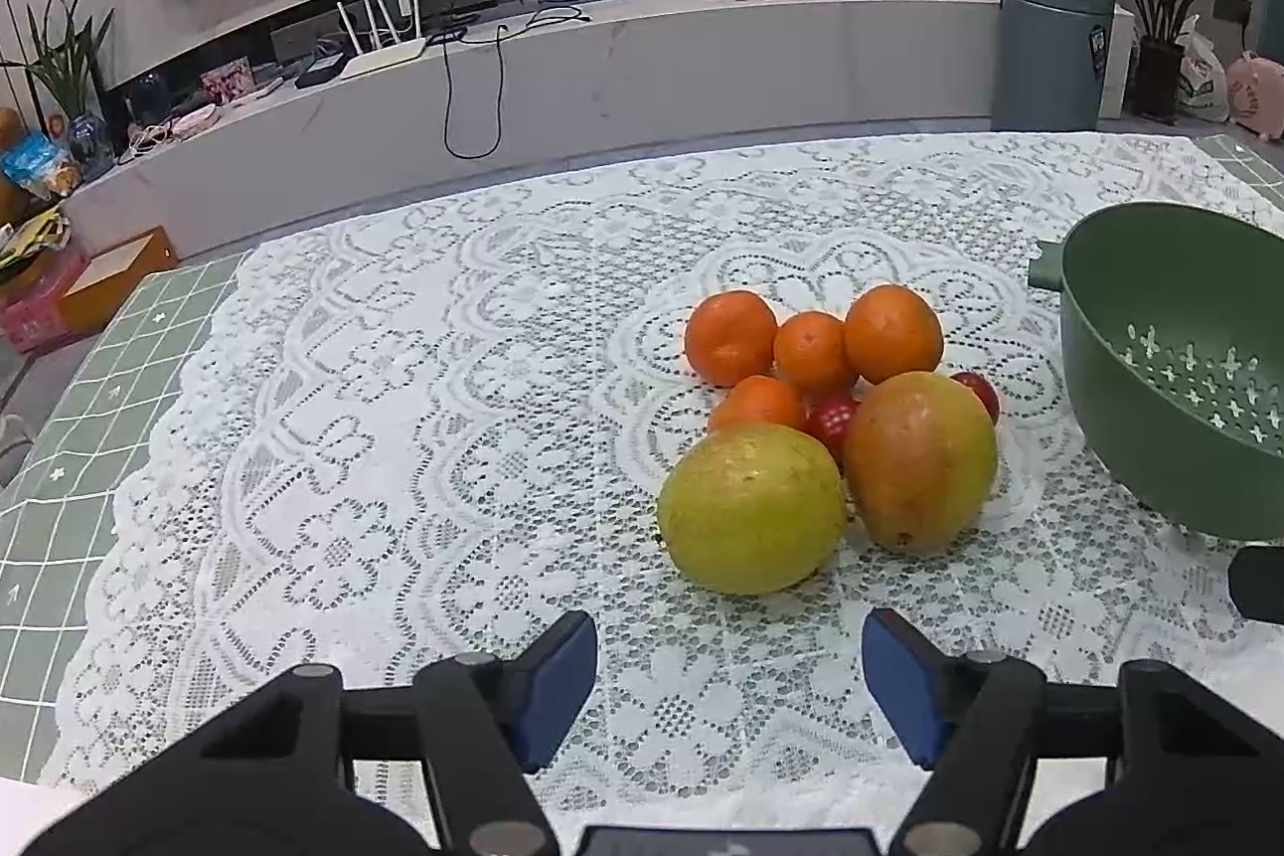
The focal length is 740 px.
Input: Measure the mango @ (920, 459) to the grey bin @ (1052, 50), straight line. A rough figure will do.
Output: 143 cm
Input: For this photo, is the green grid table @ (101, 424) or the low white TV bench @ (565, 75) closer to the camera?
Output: Looks like the green grid table.
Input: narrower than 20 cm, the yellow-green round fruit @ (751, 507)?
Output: yes
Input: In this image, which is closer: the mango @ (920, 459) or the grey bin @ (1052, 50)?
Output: Should be the mango.
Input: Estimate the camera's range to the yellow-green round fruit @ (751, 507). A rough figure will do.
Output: That's 25 cm.
